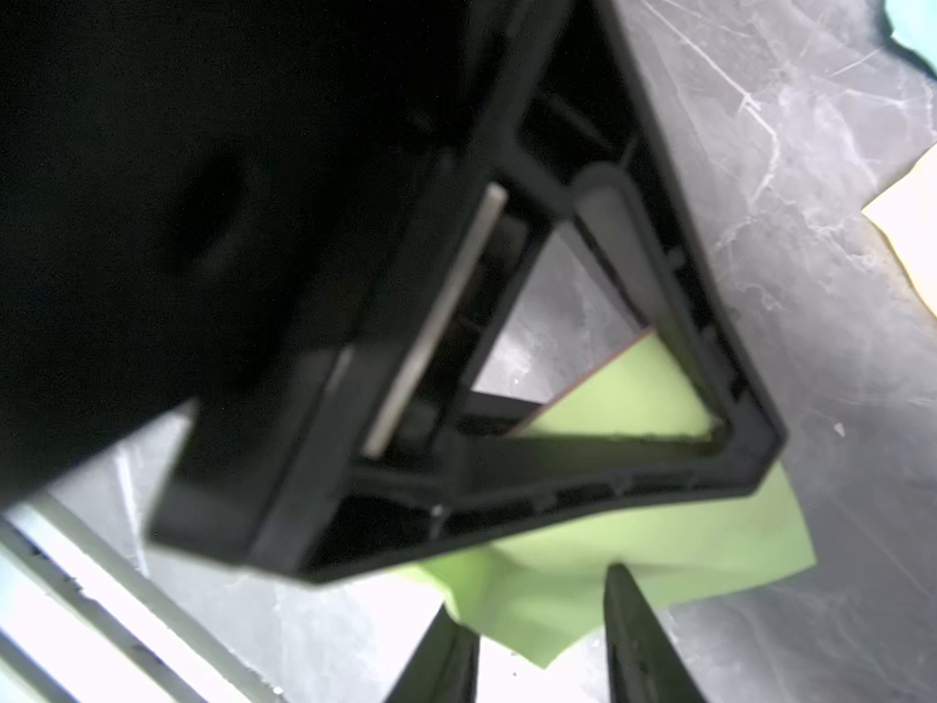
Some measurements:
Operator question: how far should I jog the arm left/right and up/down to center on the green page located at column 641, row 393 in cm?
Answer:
Translate 1.9 cm to the right and 5.1 cm up.
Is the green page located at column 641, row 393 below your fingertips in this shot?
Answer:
No.
